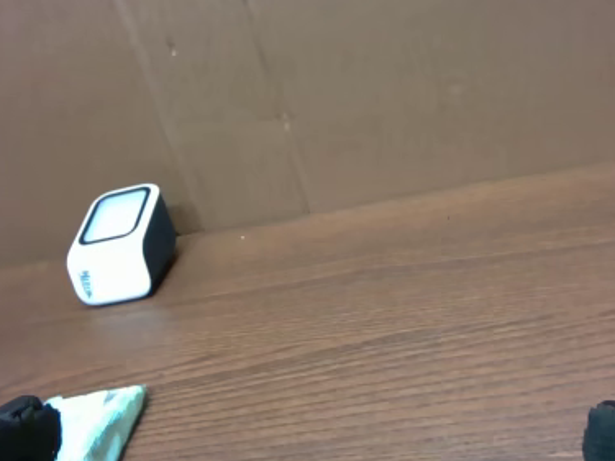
The vertical direction in the picture that takes the white barcode scanner to the pale pouch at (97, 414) is down.
the depth move for the pale pouch to reach the white barcode scanner, relative to the camera, is farther
